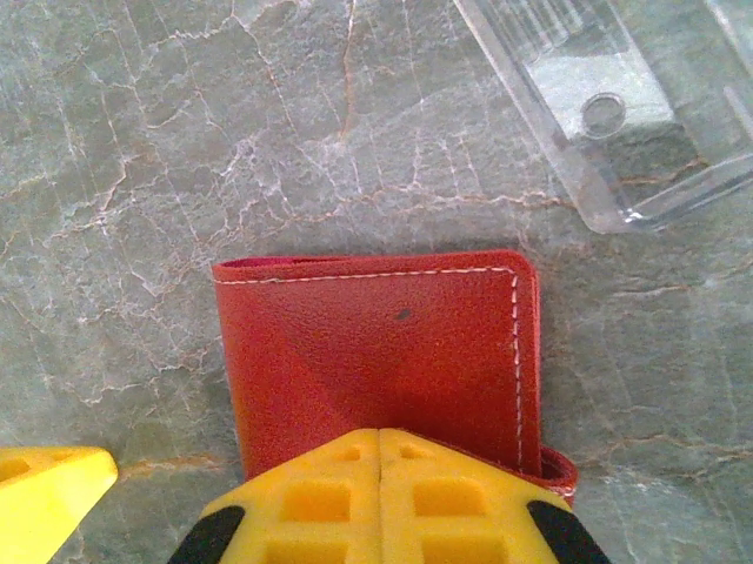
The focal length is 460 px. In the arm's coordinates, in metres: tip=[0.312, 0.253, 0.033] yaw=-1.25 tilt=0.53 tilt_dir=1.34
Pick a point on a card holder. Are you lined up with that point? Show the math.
Card holder: at (377, 354)
Spot straight below the gripper: (418, 411)
Offset right in the image ≈ -0.003 m
Offset up in the image ≈ 0.018 m
Image right, in the arm's axes = (cos(yaw), sin(yaw)) = (cos(-1.25), sin(-1.25)) = (0.315, -0.949)
Image up, in the arm's axes = (-sin(yaw), cos(yaw)) = (0.949, 0.315)
Move = offset right × image right + offset up × image up = -0.003 × (0.315, -0.949) + 0.018 × (0.949, 0.315) = (0.016, 0.009) m
New position = tip + move = (0.312, 0.253) + (0.016, 0.009) = (0.328, 0.262) m
Length of the move = √(0.016² + 0.009²) = 0.018 m
Lined up (within 0.02 m)? 0.018 < 0.02, so yes
